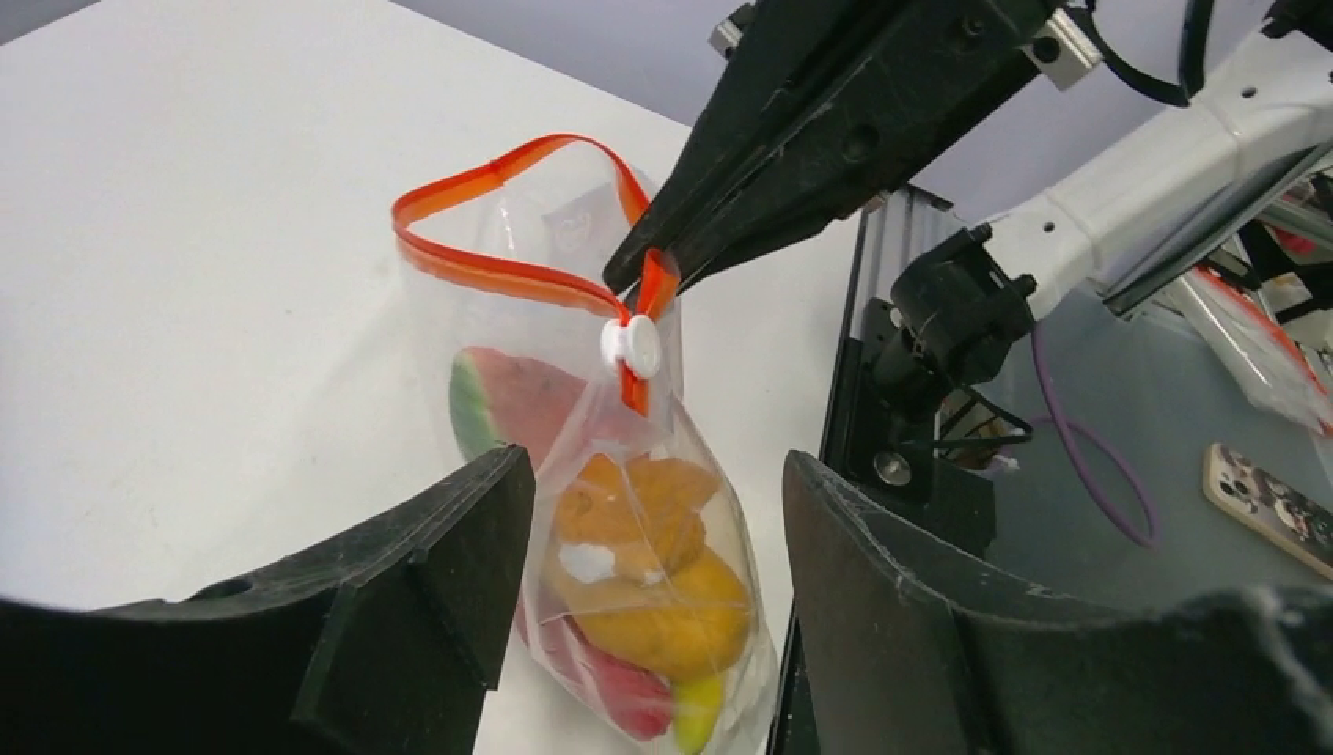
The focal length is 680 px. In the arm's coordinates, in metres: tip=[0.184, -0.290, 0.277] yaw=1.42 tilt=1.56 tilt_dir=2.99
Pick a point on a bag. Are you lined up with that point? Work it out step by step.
Bag: pixel (590, 416)
Going straight down, the gripper lands at: (535, 723)
Gap right in the picture ≈ -0.014 m, ignoring height (the point only appears right of the landing spot because of the viewpoint)
Gap up in the picture ≈ 0.023 m
Picture right, in the arm's axes = (cos(yaw), sin(yaw)) = (cos(1.42), sin(1.42)) = (0.150, 0.989)
Picture up, in the arm's axes = (-sin(yaw), cos(yaw)) = (-0.989, 0.150)
Move = gap right * picture right + gap up * picture up = -0.014 * (0.150, 0.989) + 0.023 * (-0.989, 0.150) = (-0.025, -0.010) m
New position = tip + move = (0.184, -0.290) + (-0.025, -0.010) = (0.159, -0.300) m
Distance to move = sqrt((-0.025)^2 + (-0.010)^2) = 0.027 m
Lined up (within 0.02 m)? 0.027 >= 0.02, so no
